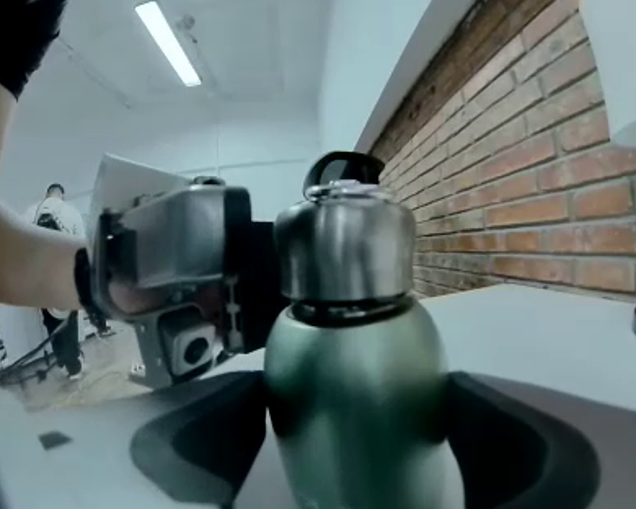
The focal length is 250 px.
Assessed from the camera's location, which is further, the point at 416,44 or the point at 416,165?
the point at 416,165

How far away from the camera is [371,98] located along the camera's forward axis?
95.0 centimetres

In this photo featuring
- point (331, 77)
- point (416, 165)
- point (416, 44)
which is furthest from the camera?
point (331, 77)

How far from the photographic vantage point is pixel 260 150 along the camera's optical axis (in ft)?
11.16

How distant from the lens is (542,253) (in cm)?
37.6

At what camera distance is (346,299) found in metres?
0.08

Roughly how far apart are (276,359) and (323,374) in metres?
0.02

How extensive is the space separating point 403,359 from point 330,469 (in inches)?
2.08

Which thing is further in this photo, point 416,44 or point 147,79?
point 147,79

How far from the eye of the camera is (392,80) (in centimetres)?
73.2

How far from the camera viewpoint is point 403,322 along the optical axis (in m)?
0.08

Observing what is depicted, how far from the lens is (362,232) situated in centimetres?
7.9

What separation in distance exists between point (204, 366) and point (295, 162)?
358.9cm

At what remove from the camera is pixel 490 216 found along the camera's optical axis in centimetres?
53.0

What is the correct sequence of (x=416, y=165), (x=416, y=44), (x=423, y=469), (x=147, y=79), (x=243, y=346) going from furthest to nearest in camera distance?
(x=147, y=79)
(x=416, y=165)
(x=416, y=44)
(x=243, y=346)
(x=423, y=469)

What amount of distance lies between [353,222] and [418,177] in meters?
0.98

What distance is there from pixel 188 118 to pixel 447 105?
12.807 feet

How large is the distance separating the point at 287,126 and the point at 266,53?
1096mm

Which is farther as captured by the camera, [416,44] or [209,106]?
[209,106]

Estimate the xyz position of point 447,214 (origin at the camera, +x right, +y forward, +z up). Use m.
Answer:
(0.423, 0.731, 0.132)

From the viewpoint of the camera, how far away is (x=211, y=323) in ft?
0.49

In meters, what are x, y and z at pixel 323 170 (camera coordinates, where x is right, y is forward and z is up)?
(0.014, 0.724, 0.255)

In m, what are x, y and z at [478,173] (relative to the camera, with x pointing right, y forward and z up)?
(0.422, 0.551, 0.216)
